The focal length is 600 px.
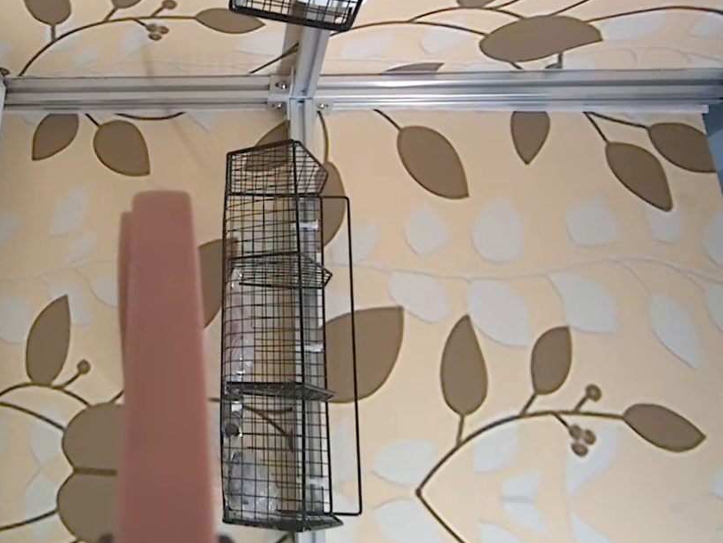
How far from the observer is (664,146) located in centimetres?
93.3

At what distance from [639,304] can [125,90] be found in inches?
27.46

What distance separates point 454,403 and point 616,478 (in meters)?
0.182

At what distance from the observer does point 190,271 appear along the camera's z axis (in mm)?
82

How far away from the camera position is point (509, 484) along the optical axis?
779 mm

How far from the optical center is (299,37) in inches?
29.01

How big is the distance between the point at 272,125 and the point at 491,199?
0.977ft

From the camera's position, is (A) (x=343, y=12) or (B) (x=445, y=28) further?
(B) (x=445, y=28)

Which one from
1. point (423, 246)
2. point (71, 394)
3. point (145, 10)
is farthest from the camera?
point (423, 246)

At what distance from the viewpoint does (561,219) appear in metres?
0.876

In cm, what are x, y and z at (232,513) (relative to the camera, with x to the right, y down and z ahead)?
(-12.3, 21.2, 56.2)

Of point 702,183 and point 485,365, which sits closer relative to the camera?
point 485,365

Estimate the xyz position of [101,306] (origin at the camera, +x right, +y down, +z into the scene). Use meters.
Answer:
(-0.335, 0.045, 0.721)

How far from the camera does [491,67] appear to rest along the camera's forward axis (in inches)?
33.81

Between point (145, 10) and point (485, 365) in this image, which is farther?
point (485, 365)

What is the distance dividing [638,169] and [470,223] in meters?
0.228

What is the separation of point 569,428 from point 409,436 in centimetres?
18.1

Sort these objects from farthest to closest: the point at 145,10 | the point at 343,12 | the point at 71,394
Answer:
the point at 71,394, the point at 145,10, the point at 343,12

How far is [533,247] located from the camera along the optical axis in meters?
0.857

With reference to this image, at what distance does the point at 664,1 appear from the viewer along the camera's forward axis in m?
0.778

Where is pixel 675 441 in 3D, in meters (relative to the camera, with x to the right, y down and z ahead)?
(0.328, 0.175, 0.834)

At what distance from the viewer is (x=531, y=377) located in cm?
81.5

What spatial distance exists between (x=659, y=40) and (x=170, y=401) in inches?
35.48
